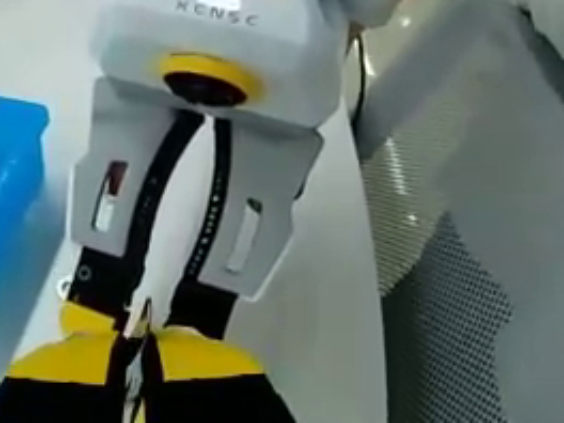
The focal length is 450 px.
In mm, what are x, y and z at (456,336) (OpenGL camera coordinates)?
(117, -82, -271)

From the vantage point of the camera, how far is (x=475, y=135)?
31.2cm

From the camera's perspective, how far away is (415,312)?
0.306 metres

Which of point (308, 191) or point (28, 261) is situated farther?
point (308, 191)

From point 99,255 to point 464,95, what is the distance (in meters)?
0.289

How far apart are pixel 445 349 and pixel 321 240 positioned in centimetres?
11.4

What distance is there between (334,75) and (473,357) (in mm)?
216

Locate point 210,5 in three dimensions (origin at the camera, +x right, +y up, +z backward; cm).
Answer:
(-1.4, 4.5, -9.2)

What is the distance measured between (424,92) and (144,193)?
27.7cm

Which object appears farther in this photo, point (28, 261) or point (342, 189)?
point (342, 189)

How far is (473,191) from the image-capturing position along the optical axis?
11.90 inches

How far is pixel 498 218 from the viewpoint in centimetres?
27.6

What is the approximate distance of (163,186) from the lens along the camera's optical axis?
6.34 inches

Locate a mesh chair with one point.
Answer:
[547,317]

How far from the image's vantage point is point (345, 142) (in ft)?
1.226

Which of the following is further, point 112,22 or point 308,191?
point 308,191

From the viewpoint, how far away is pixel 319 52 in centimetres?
10.2

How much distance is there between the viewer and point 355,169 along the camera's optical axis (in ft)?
1.157
